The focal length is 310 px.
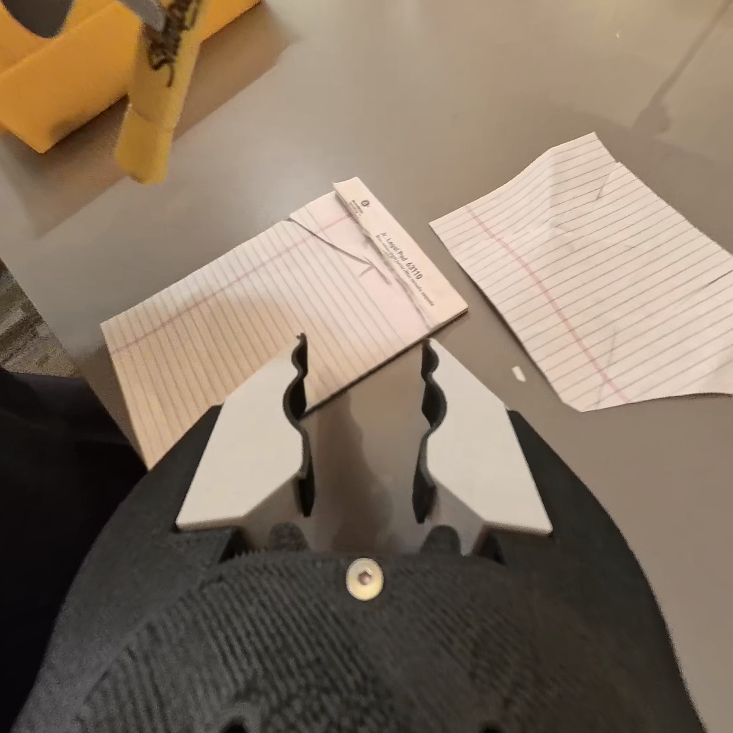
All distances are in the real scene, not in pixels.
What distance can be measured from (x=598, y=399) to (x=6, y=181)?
49.1cm

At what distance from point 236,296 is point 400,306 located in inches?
4.30

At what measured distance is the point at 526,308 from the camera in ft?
0.579

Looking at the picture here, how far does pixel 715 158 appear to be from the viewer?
0.192 metres

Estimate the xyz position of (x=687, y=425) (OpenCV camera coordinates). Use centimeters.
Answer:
(15.6, 2.9, 15.0)

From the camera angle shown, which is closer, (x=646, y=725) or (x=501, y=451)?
(x=646, y=725)

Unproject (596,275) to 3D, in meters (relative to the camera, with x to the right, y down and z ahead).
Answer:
(0.133, -0.053, 0.178)

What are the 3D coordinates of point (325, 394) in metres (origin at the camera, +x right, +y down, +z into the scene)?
(-0.023, 0.016, 0.176)

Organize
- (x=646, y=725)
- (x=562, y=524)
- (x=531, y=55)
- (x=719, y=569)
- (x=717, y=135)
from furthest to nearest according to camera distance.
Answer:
(x=531, y=55)
(x=717, y=135)
(x=719, y=569)
(x=562, y=524)
(x=646, y=725)

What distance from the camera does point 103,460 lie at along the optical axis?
0.637 feet

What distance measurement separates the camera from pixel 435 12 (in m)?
0.271

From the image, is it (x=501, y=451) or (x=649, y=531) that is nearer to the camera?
(x=501, y=451)

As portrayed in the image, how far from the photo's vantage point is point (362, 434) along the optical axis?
0.168m

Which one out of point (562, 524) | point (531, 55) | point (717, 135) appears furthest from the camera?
point (531, 55)

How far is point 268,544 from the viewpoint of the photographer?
0.068 meters

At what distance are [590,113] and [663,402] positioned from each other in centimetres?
20.4

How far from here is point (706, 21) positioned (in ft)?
0.746

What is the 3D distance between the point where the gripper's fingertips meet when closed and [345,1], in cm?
36.3

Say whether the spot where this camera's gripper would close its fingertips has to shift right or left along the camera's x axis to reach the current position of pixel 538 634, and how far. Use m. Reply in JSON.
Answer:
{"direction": "right", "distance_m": 0.025}

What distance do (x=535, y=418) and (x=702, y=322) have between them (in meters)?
0.104

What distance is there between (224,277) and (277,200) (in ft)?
0.234

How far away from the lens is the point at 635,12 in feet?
0.786

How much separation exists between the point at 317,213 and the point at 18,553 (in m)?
0.251

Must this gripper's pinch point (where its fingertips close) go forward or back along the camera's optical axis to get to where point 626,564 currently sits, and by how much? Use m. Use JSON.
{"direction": "back", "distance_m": 0.097}

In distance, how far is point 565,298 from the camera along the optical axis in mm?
175

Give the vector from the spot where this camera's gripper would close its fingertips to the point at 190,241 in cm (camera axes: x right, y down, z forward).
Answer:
(-12.9, -7.7, 7.2)

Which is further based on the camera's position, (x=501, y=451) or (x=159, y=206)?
(x=159, y=206)
